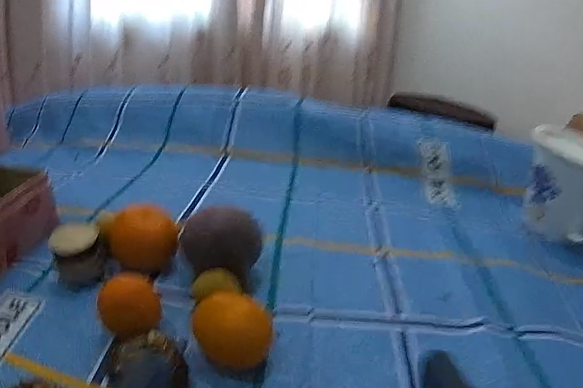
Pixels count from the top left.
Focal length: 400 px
true width of the large orange at (230,324):
0.041 m
the white mug at (569,204) camera distance:
0.311 m
distance the large orange at (230,324) to the white mug at (569,204):
0.331 m
